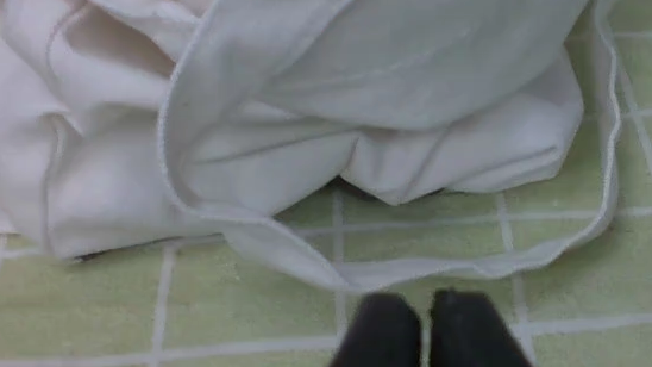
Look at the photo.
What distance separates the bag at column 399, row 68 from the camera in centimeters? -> 24.3 centimeters.
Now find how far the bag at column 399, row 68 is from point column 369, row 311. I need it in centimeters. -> 13.9 centimeters.
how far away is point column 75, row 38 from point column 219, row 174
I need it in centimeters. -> 4.8 centimeters.
